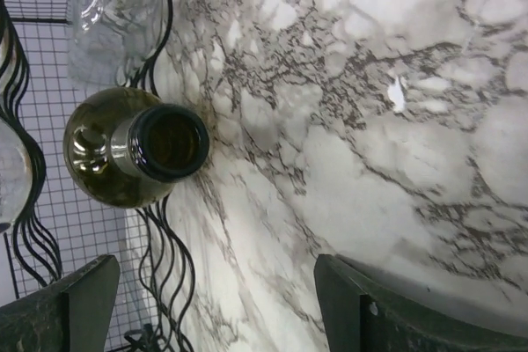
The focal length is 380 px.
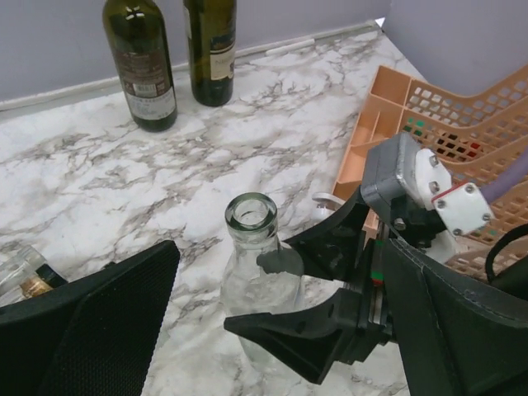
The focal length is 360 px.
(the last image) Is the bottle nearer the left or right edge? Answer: Left.
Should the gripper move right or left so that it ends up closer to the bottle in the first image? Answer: Left.
